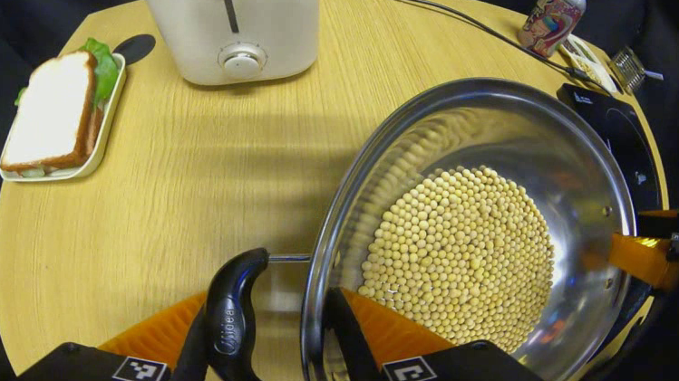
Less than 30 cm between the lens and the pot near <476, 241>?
Yes
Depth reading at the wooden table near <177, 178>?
Around 17.9 cm
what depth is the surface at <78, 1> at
Around 20.6 cm
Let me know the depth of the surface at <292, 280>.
Around 17.1 cm
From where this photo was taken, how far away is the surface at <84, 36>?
Around 21.3 cm
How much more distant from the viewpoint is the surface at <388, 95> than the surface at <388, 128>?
Around 9.9 cm
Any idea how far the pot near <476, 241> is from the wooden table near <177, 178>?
Around 21.7 cm
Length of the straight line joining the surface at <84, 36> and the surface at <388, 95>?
Around 38.9 cm
